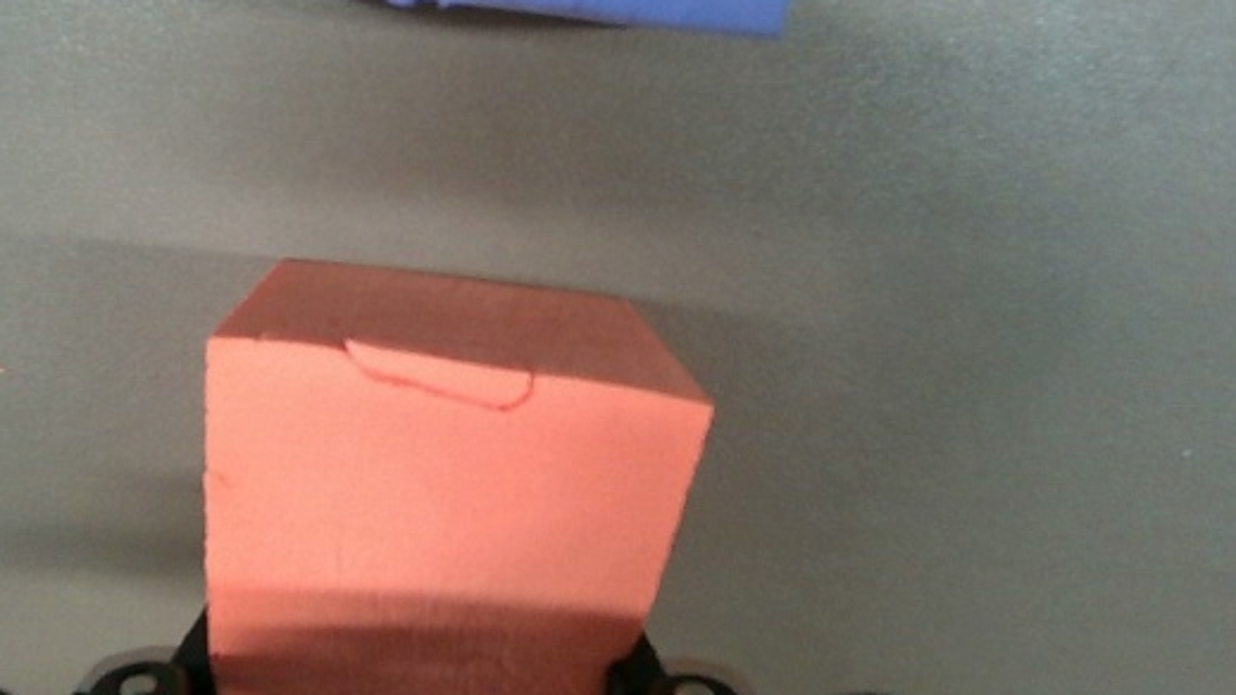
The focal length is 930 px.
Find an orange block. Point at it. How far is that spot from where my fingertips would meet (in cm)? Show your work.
Where the fingertips would meet: at (425, 642), depth ≈ 16.4 cm
Orange block: at (453, 462), depth ≈ 11.6 cm
Ahead = object depth - fingertip depth = 11.6 - 16.4 = -4.8 cm
Right of the fingertips ≈ 0.7 cm
Down from the fingertips ≈ -4.1 cm
Straight-line distance = sqrt(ahead^2 + right^2 + down^2) = sqrt((-4.8)^2 + 0.7^2 + (-4.1)^2) = 6.4 cm
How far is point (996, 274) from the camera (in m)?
0.172
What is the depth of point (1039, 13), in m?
0.158
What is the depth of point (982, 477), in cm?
18.5
